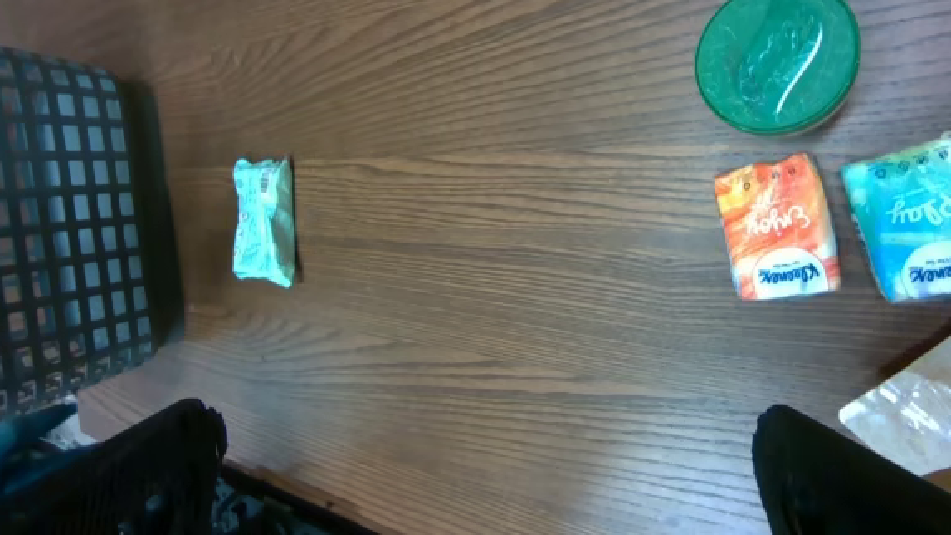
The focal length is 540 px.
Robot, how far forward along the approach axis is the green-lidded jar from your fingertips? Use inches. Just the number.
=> 6.8
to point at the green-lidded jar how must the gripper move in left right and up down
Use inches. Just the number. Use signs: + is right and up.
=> +4.7, +1.7
